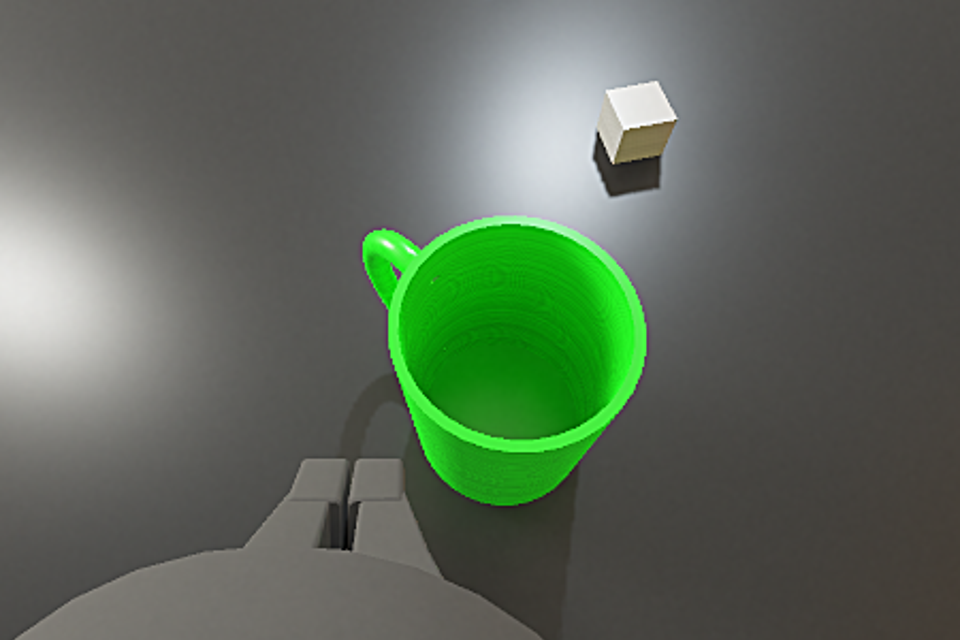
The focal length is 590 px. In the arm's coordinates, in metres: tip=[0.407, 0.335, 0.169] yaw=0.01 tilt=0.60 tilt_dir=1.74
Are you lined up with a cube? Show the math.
Cube: at (636, 122)
Going straight down, the gripper lands at: (408, 539)
Error right in the image: about 0.120 m
Error up in the image: about 0.187 m
Image right, in the arm's axes = (cos(yaw), sin(yaw)) = (cos(0.01), sin(0.01)) = (1.000, 0.010)
Image up, in the arm's axes = (-sin(yaw), cos(yaw)) = (-0.010, 1.000)
Move = error right * image right + error up * image up = 0.120 * (1.000, 0.010) + 0.187 * (-0.010, 1.000) = (0.118, 0.188) m
New position = tip + move = (0.407, 0.335) + (0.118, 0.188) = (0.525, 0.523) m
Distance to move = sqrt(0.118^2 + 0.188^2) = 0.222 m
Lined up (within 0.02 m)? 0.222 >= 0.02, so no
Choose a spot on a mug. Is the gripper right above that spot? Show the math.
Mug: at (508, 348)
Going straight down, the gripper lands at: (408, 539)
Error right in the image: about 0.047 m
Error up in the image: about 0.079 m
Image right, in the arm's axes = (cos(yaw), sin(yaw)) = (cos(0.01), sin(0.01)) = (1.000, 0.010)
Image up, in the arm's axes = (-sin(yaw), cos(yaw)) = (-0.010, 1.000)
Move = error right * image right + error up * image up = 0.047 * (1.000, 0.010) + 0.079 * (-0.010, 1.000) = (0.046, 0.079) m
New position = tip + move = (0.407, 0.335) + (0.046, 0.079) = (0.453, 0.414) m
Distance to move = sqrt(0.046^2 + 0.079^2) = 0.091 m
Lined up (within 0.02 m)? 0.091 >= 0.02, so no
